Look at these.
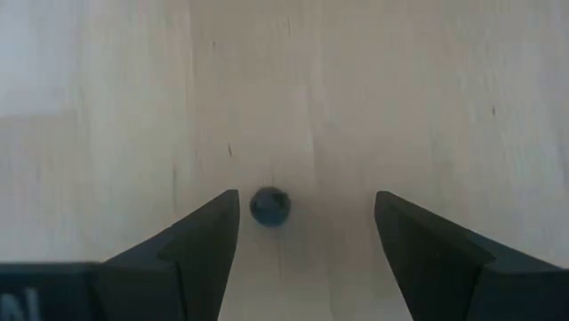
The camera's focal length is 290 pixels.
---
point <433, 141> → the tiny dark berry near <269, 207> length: 7.0 cm
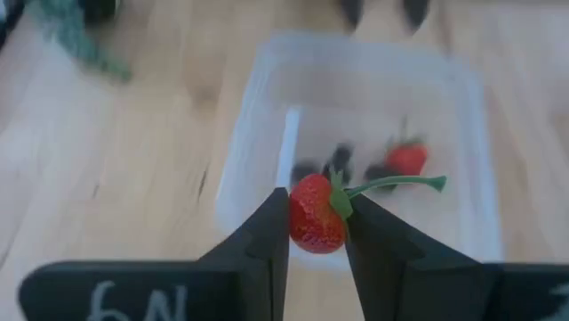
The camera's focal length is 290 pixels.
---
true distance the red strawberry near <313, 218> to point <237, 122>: 18.7 cm
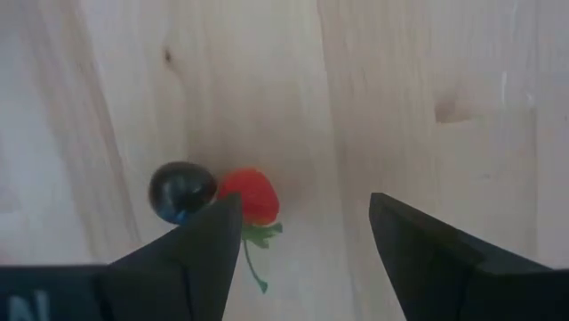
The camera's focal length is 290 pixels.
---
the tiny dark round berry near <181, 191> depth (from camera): 10.8 cm
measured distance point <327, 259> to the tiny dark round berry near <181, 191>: 7.7 cm
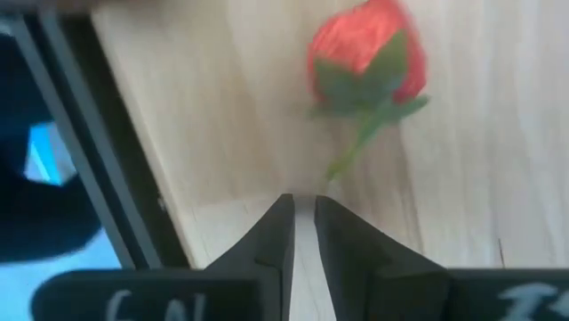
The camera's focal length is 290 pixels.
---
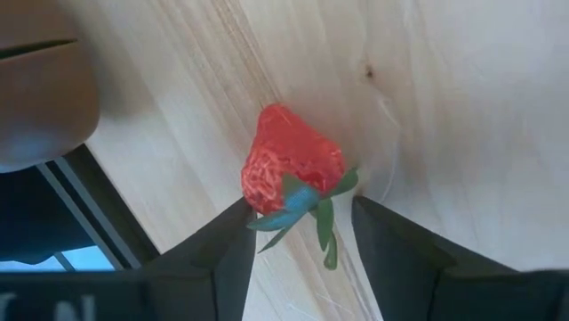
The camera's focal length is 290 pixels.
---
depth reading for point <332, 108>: 9.7 cm
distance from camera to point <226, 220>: 7.8 cm
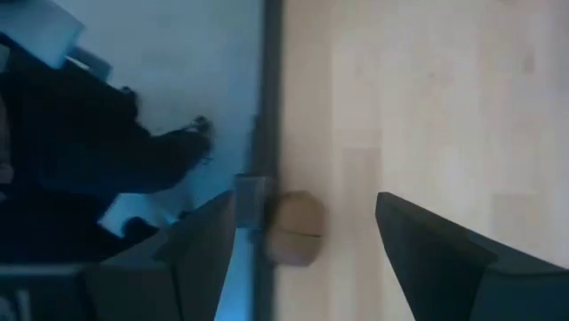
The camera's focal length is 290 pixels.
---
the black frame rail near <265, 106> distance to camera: 30.5 cm
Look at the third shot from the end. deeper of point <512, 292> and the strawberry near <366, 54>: the strawberry near <366, 54>
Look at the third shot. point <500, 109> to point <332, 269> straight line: 11.0 cm
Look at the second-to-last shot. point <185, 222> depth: 13.3 cm
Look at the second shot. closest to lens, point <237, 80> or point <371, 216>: point <371, 216>
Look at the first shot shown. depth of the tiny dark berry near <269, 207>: 11.3 cm
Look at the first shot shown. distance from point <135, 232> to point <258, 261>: 5.2 cm
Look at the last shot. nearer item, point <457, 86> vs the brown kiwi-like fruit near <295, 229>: the brown kiwi-like fruit near <295, 229>
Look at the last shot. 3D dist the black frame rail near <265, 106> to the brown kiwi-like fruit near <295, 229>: 13.6 cm
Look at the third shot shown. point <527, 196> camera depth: 14.1 cm
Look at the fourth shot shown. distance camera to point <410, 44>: 9.3 cm
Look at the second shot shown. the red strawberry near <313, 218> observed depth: 9.4 cm
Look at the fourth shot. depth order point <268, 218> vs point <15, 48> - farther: point <15, 48>
